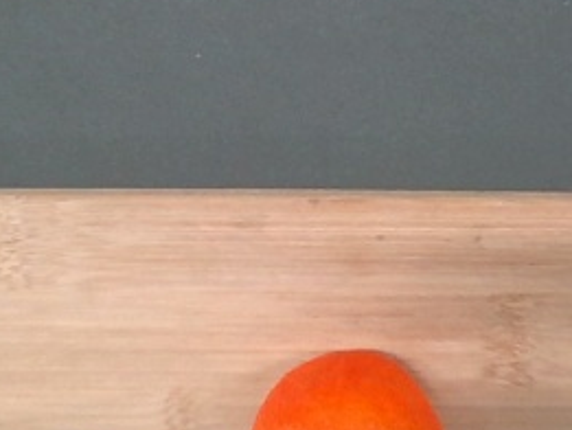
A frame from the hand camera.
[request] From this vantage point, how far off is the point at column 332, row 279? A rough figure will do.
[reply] In camera coordinates, the point at column 332, row 279 has a depth of 314mm.
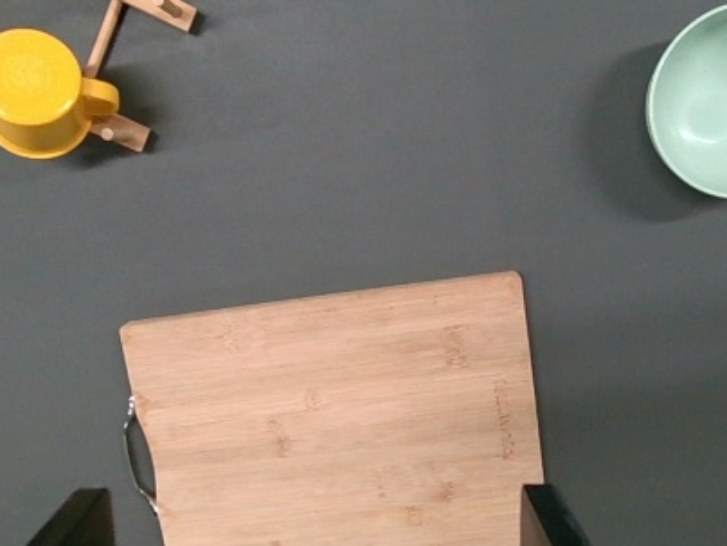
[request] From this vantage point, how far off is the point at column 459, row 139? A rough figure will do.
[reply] In camera coordinates, the point at column 459, row 139 has a depth of 547mm.
